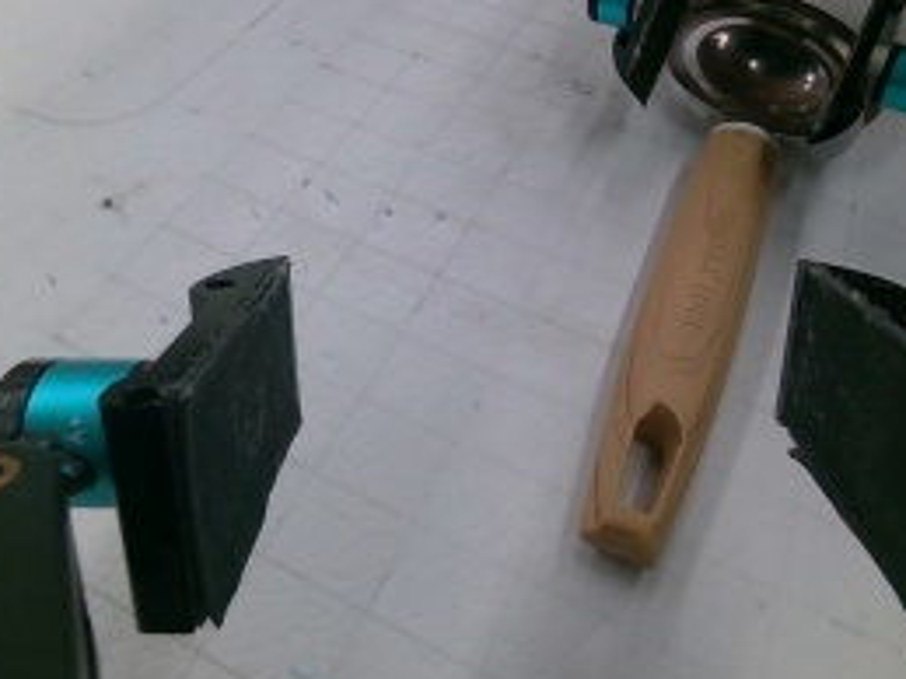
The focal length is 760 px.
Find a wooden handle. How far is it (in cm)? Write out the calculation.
Pixel: (683, 334)
Endpoints: (636, 327), (729, 357)
Size in pixels = √((729 − 636)² + (357 − 327)²) = 98 px
True size ≈ 2.1 cm
Distance from the camera = focal length × true size ÷ size in pixels = 760 × 2.1 ÷ 98 = 16.3 cm
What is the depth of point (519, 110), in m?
0.237
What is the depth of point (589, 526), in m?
0.145
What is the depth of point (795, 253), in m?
0.206
